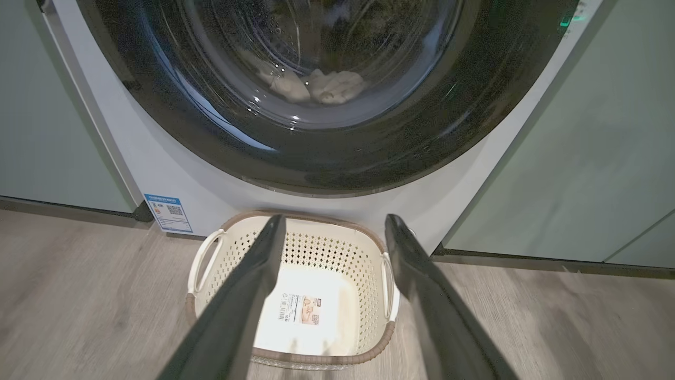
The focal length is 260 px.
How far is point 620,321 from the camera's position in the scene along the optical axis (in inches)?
22.78

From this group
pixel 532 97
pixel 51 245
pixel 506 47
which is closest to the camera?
pixel 506 47

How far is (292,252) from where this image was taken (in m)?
0.531

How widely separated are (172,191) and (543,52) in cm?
55.9

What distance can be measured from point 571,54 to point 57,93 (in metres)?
0.652

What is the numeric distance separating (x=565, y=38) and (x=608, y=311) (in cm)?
71.4

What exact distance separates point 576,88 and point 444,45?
181 millimetres

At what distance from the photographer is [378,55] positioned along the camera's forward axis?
1.182 feet

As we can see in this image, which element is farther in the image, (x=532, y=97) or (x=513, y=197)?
(x=513, y=197)

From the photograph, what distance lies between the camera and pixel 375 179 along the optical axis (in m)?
0.359

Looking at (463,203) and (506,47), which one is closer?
(506,47)

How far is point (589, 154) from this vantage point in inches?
14.50

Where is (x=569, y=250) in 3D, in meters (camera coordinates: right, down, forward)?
(0.516, 0.146, 0.556)

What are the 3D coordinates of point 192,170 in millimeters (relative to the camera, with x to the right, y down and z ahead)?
(-236, -24, 420)

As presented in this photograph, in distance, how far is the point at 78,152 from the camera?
0.407 m

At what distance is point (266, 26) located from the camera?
0.348 m

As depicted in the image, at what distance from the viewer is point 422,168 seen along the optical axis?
337mm
